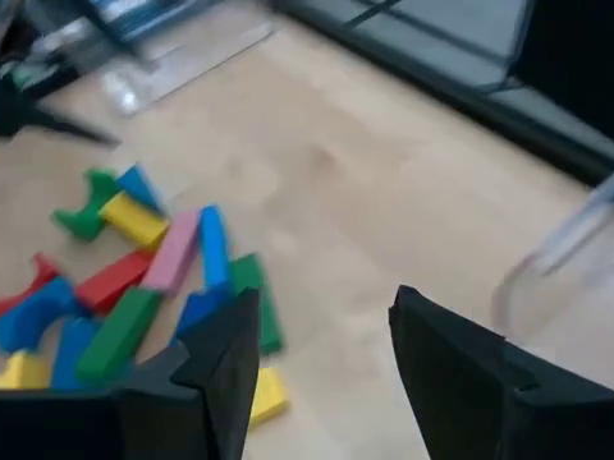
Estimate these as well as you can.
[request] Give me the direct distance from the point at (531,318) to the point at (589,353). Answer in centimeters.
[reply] 3.4 cm
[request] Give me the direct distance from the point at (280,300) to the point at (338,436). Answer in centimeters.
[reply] 9.8 cm
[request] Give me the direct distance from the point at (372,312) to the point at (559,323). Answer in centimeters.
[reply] 11.2 cm
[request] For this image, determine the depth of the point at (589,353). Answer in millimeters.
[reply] Approximately 244 mm.
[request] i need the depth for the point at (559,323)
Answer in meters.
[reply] About 0.256 m from the camera.
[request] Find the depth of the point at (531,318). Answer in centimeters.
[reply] The point at (531,318) sits about 26.1 cm away.
